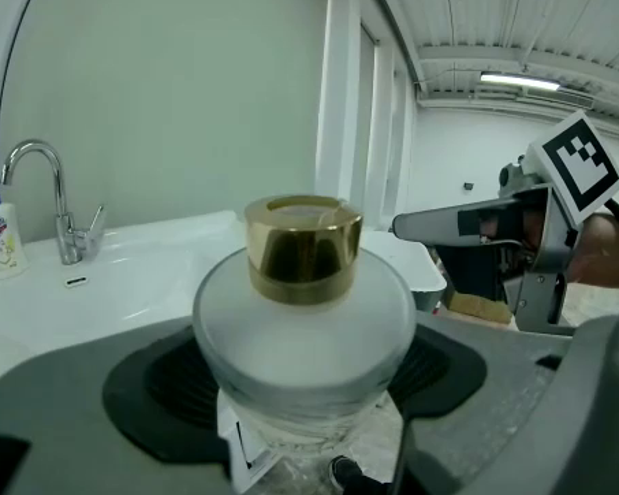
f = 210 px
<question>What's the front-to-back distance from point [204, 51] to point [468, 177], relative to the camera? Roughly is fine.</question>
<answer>10 feet</answer>
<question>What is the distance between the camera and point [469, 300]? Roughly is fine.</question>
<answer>5 feet</answer>
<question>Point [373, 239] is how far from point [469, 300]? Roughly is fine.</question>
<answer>3 feet</answer>
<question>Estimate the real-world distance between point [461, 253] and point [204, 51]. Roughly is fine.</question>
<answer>3 feet</answer>
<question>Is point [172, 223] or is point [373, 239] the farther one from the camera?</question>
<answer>point [373, 239]</answer>
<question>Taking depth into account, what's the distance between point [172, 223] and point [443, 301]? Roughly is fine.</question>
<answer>7 feet</answer>
